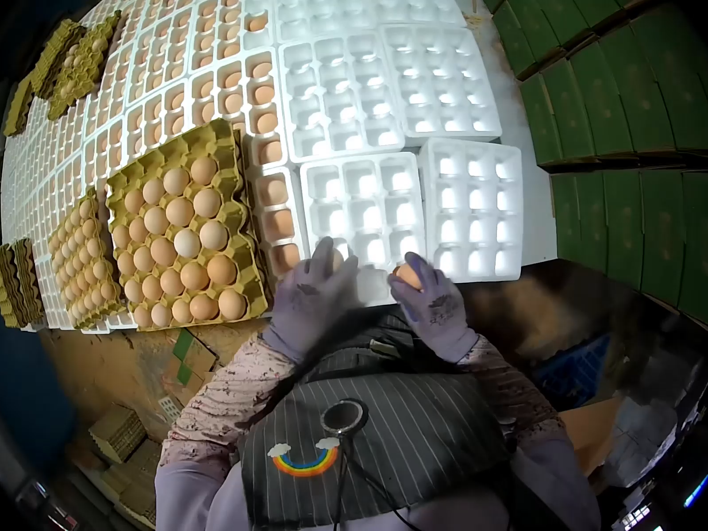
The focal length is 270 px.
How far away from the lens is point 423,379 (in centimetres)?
26.1

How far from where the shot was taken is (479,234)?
1.505ft

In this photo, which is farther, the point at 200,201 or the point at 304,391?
the point at 200,201

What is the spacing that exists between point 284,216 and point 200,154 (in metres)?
0.171

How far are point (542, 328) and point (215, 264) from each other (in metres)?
1.682

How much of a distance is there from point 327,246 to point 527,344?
1535 mm

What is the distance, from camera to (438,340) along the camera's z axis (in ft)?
1.141

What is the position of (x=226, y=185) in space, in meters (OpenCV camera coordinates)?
(-0.173, -0.109, 0.329)

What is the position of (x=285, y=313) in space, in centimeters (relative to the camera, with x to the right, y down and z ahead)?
(-8.5, 5.9, 32.7)

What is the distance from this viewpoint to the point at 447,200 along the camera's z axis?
0.465 m

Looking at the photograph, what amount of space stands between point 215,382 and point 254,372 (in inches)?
2.21

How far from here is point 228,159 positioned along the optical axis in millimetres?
337

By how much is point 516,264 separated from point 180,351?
178.2 cm

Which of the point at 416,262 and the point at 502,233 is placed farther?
the point at 502,233

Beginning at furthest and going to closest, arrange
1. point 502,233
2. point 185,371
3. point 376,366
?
1. point 185,371
2. point 502,233
3. point 376,366

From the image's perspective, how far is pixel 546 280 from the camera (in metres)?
1.355

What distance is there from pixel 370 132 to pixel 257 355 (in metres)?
0.400

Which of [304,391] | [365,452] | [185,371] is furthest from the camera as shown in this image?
[185,371]

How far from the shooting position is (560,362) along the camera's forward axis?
4.241 ft

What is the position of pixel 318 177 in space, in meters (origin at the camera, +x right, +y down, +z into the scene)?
(-0.062, -0.156, 0.461)

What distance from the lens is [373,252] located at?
48.9cm

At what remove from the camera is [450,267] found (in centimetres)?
49.0
